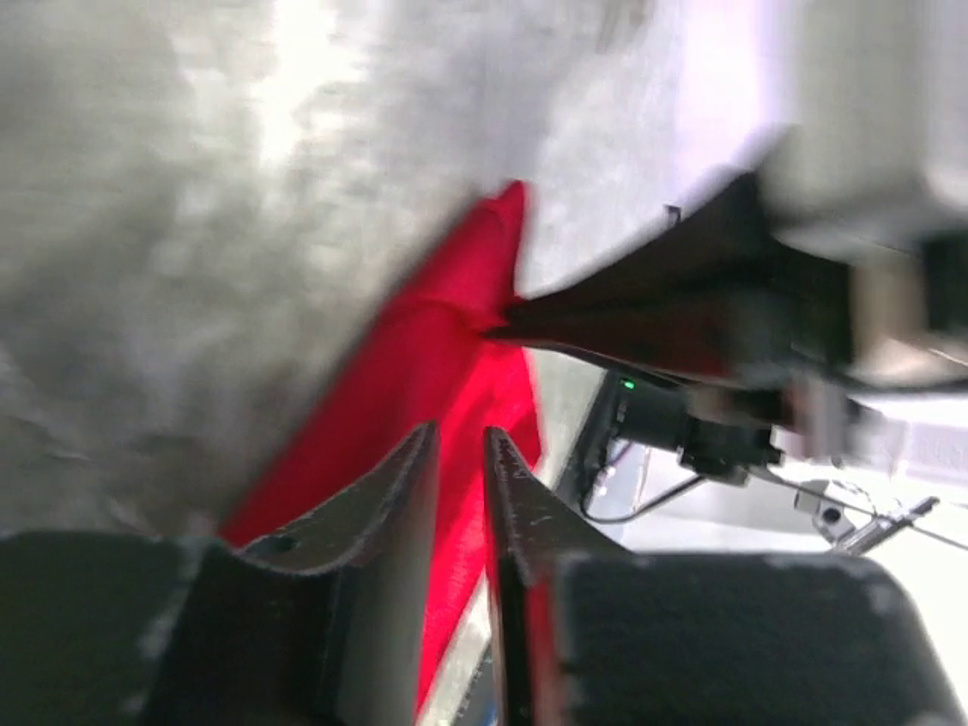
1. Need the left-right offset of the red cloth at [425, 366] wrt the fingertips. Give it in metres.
left 0.013 metres
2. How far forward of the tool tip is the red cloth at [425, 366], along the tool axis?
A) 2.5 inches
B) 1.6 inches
B
